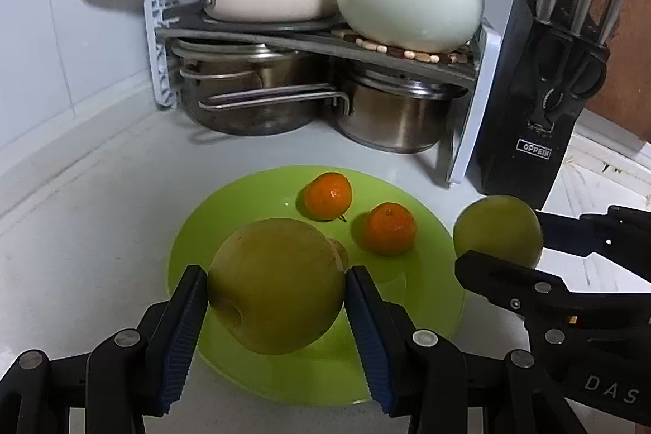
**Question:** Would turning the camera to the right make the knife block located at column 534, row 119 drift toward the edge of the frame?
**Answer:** No

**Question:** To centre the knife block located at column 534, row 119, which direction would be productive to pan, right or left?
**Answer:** Right

